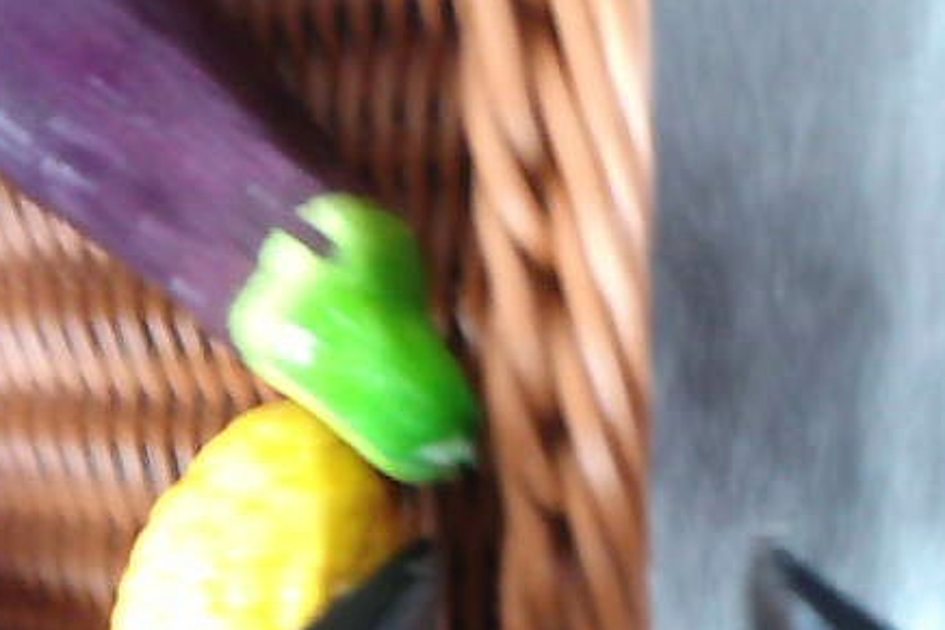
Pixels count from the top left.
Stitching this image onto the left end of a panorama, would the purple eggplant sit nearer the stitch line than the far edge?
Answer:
no
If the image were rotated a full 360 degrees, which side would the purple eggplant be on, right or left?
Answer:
left
